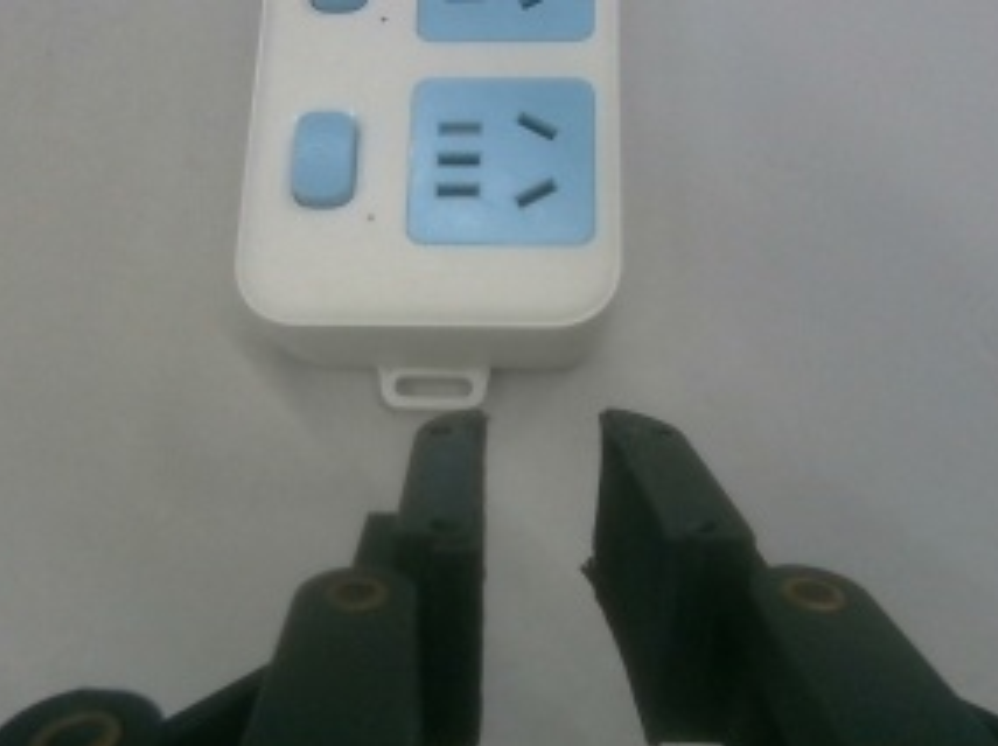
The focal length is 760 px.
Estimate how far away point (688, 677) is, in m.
0.075
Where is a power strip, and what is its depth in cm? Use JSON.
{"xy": [432, 208], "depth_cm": 13.9}
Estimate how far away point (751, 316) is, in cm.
16.2
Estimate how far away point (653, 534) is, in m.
0.079
